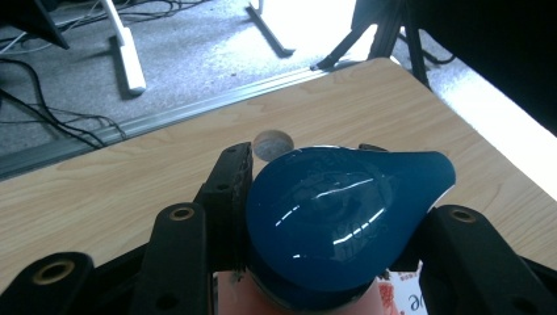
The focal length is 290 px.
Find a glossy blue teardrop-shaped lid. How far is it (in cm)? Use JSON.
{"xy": [340, 200], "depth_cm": 7.4}
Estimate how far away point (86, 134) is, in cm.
111.5
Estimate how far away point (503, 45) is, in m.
1.029
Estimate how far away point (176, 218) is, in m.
0.072
